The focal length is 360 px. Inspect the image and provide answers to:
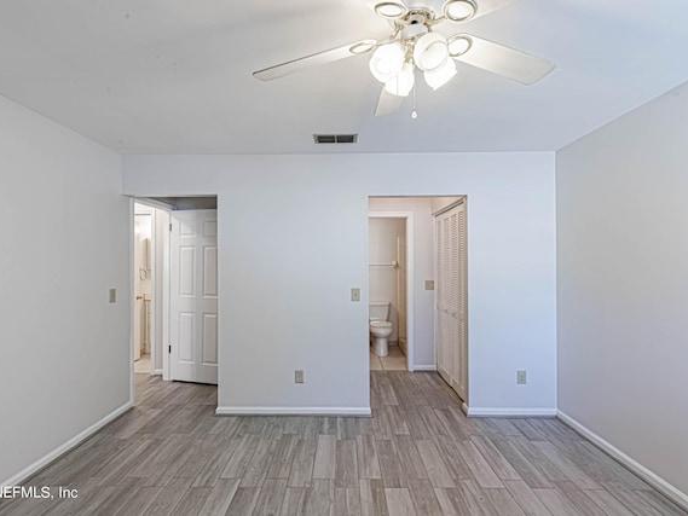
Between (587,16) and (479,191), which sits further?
(479,191)

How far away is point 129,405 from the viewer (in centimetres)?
337

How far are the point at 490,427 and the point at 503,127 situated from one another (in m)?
2.42

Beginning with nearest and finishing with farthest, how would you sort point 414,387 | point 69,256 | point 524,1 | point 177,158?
point 524,1
point 69,256
point 177,158
point 414,387

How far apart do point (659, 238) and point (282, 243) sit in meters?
2.66

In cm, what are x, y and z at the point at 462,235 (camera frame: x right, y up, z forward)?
(114, 22, 355)

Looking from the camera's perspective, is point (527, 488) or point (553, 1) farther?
point (527, 488)

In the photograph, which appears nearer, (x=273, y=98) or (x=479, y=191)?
(x=273, y=98)

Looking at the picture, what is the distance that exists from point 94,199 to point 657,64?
3815mm

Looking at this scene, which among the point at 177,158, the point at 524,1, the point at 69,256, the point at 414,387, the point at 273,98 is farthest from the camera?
the point at 414,387

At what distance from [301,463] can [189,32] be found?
102 inches

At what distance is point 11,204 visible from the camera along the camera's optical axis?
2175mm

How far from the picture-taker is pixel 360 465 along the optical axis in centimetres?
247

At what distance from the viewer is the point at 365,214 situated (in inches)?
130

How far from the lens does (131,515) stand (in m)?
1.95

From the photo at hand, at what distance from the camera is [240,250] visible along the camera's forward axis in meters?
3.28

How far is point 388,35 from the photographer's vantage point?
1.60m

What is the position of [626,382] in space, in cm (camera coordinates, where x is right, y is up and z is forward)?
(189, -83, 250)

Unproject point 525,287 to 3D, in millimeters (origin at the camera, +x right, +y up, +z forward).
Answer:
(1615, -258, 3307)

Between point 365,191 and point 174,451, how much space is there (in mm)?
2574

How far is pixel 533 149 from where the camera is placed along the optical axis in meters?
3.26

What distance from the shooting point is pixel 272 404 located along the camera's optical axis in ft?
10.7

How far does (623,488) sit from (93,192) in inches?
168
